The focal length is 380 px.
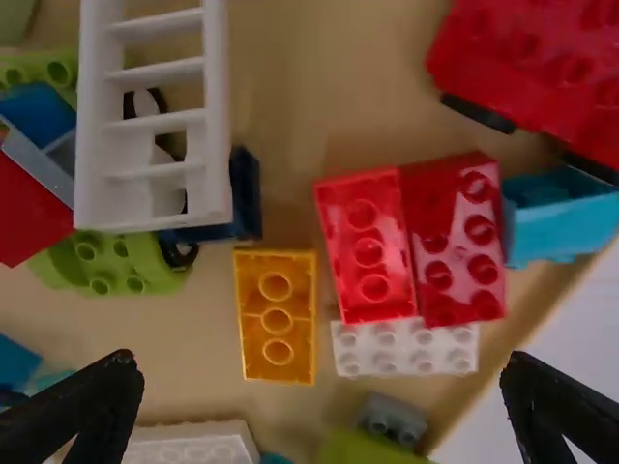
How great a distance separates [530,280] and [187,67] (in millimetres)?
155

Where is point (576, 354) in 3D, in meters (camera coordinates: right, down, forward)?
(0.121, 0.055, 0.175)

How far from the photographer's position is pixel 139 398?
9.6cm

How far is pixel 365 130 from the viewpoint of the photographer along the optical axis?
14.4 cm

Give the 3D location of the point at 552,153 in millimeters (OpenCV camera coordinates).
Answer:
(88, -31, 141)

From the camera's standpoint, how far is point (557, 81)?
0.107 m

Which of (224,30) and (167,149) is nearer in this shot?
(224,30)

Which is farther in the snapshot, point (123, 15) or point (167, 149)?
point (167, 149)

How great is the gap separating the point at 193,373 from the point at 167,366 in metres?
0.015

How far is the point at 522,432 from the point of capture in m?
0.086

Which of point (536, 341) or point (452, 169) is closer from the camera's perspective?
point (452, 169)

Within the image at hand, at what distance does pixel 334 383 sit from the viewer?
19.7 cm

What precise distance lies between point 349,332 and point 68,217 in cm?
11.6

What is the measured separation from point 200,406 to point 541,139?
21.5 centimetres

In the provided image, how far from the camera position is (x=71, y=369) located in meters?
0.214

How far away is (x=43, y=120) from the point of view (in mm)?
116

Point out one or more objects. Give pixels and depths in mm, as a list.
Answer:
- orange-yellow brick (276, 318): 161 mm
- white brick (404, 348): 172 mm

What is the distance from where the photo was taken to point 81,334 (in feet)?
0.665
